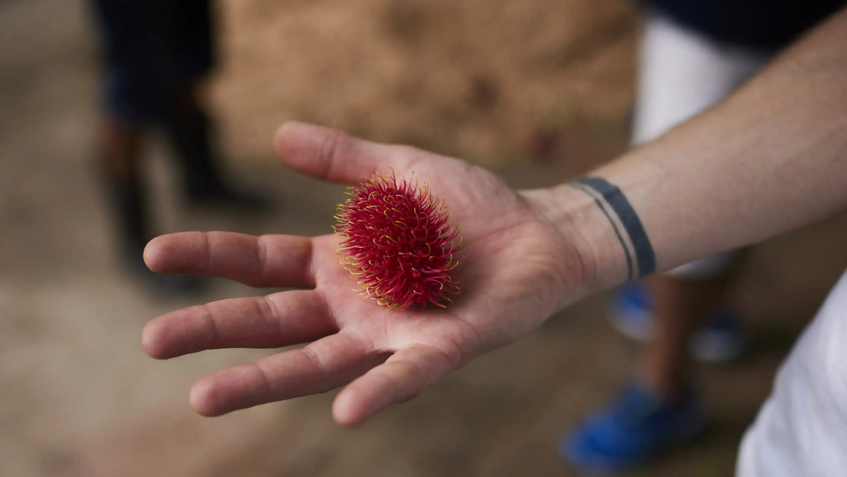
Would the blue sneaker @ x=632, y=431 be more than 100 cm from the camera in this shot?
Yes
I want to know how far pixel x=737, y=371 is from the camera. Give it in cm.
182.6 cm
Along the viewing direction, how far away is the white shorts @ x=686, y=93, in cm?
146.8 cm
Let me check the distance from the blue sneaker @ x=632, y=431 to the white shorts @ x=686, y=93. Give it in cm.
58.2 cm
